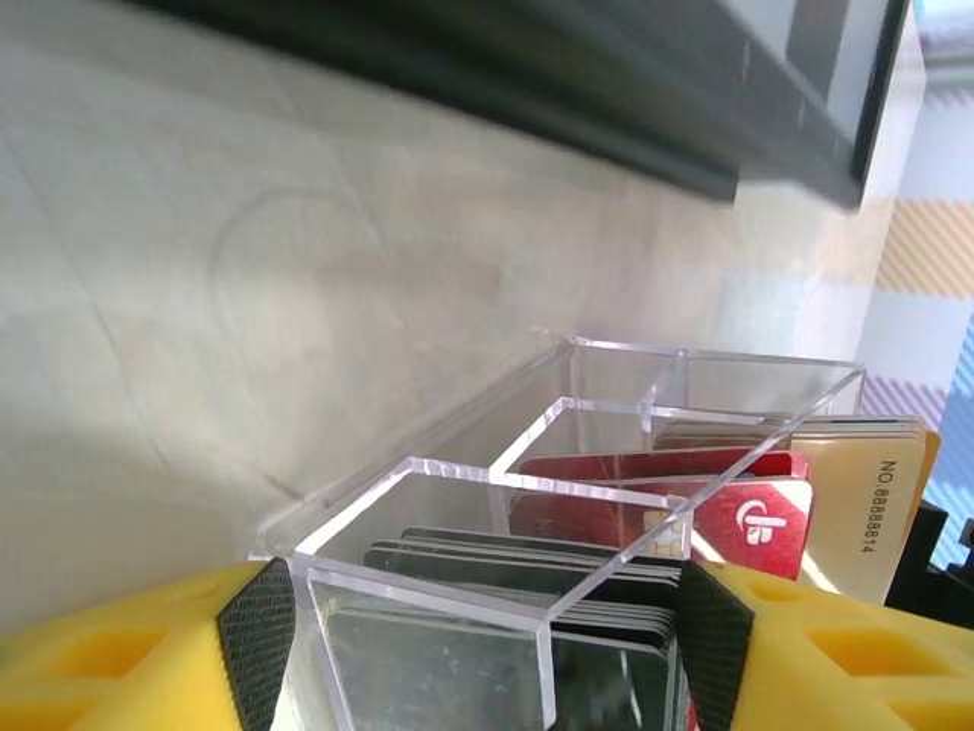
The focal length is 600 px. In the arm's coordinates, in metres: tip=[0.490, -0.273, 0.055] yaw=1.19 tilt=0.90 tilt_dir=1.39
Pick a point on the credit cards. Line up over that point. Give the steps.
Credit cards: at (743, 518)
Spot straight below the gripper: (483, 593)
Error right in the image ≈ 0.047 m
Error up in the image ≈ 0.001 m
Image right, in the arm's axes = (cos(yaw), sin(yaw)) = (cos(1.19), sin(1.19)) = (0.372, 0.928)
Image up, in the arm's axes = (-sin(yaw), cos(yaw)) = (-0.928, 0.372)
Move = error right · image right + error up · image up = 0.047 · (0.372, 0.928) + 0.001 · (-0.928, 0.372) = (0.017, 0.044) m
Goal = tip + move = (0.490, -0.273) + (0.017, 0.044) = (0.507, -0.229) m
Length of the move = √(0.017² + 0.044²) = 0.047 m
Lined up already (within 0.02 m)? 0.047 ≥ 0.02, so no
